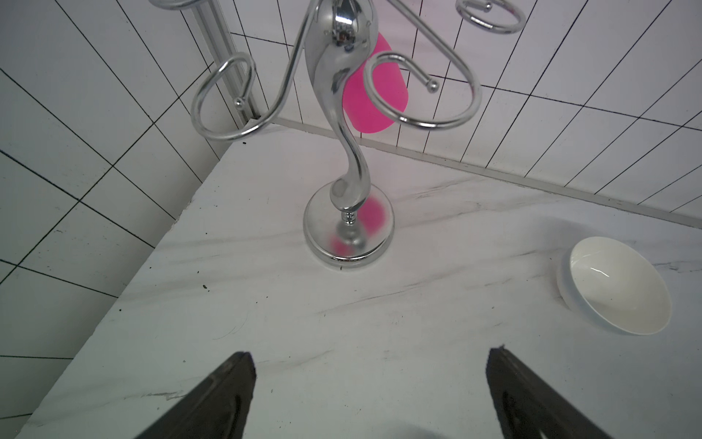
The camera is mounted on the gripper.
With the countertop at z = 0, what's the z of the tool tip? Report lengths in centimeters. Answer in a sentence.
The tips are 24.5 centimeters up.

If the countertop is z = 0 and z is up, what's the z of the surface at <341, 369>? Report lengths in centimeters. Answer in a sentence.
It's 0.0 centimeters up.

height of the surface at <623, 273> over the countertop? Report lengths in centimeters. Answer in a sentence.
Its height is 3.8 centimeters.

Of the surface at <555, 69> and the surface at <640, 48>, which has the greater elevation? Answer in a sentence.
It's the surface at <640, 48>.

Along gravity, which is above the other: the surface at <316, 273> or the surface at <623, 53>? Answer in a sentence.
It's the surface at <623, 53>.

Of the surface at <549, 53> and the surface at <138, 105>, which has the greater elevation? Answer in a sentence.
The surface at <549, 53> is higher.

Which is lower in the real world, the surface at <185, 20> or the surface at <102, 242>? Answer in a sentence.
It's the surface at <102, 242>.

